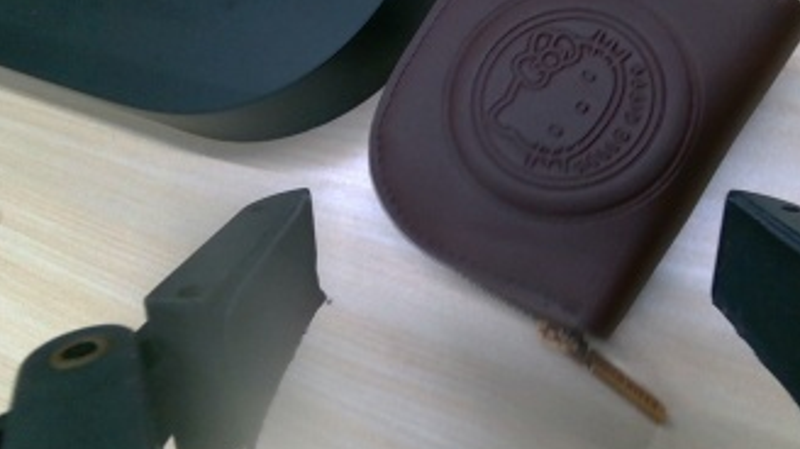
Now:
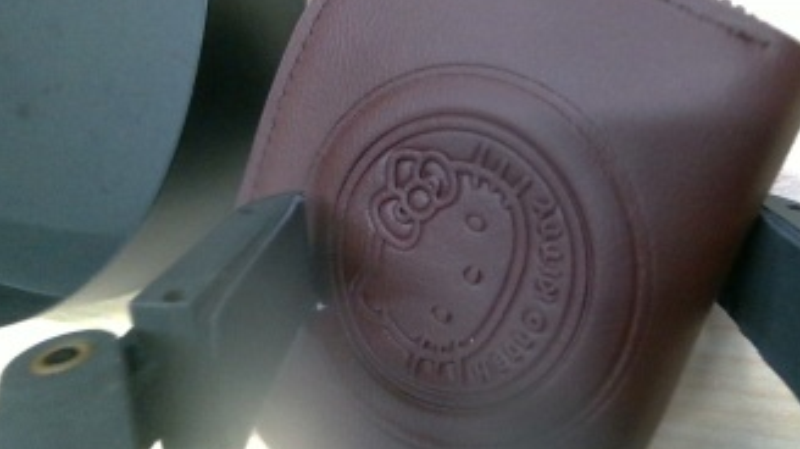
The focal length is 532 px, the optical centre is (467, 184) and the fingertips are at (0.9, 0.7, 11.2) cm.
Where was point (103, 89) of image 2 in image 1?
out of view
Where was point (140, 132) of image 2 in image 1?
[320, 28]
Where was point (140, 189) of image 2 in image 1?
[307, 63]
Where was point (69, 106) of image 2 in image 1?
[268, 5]
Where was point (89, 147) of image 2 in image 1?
[276, 33]
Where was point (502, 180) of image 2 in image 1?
[611, 52]
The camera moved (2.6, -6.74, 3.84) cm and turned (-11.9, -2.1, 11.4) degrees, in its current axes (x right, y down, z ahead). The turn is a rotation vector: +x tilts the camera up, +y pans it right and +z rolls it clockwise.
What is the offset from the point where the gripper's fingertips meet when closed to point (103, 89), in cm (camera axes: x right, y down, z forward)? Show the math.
Same point in image 1: out of view, so can't triangulate
Estimated depth ~ 13.8 cm
Right of the camera = (x - centre x) * depth / focal length = (103 - 467) * 13.8 / 532 = -9.4 cm
Down from the camera = (y - centre y) * depth / focal length = (89 - 184) * 13.8 / 532 = -2.5 cm
From the fingertips = (right, down, depth) - fingertips = (-9.4, -2.5, 13.8) - (0.9, 0.7, 11.2) = (-10.3, -3.2, 2.6) cm
Between the fingers? no
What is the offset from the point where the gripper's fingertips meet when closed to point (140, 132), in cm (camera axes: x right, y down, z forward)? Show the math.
Same point in image 1: (320, 28)
Lens distortion: small
Without the rotation = (320, 28) rotated by (11.9, 2.1, -11.4) degrees = (288, -64)
Shift in y = -64 - 132 = -196 px
Pixels from centre = -64 - 184 = -248 px
Depth = (focal length * move down - pixels from centre * move ahead) / shift = (532 * (-6.74) - (-248) * 3.84) / (-196) = (-3585.68 - (-952.32)) / (-196) = -2633.36 / (-196) = 13.4 cm
Right of the camera = (x - centre x) * depth / focal length = (140 - 467) * 13.4 / 532 = -8.2 cm
Down from the camera = (y - centre y) * depth / focal length = (132 - 184) * 13.4 / 532 = -1.3 cm
From the fingertips = (right, down, depth) - fingertips = (-8.2, -1.3, 13.4) - (0.9, 0.7, 11.2) = (-9.1, -2.0, 2.2) cm
Between the fingers? no
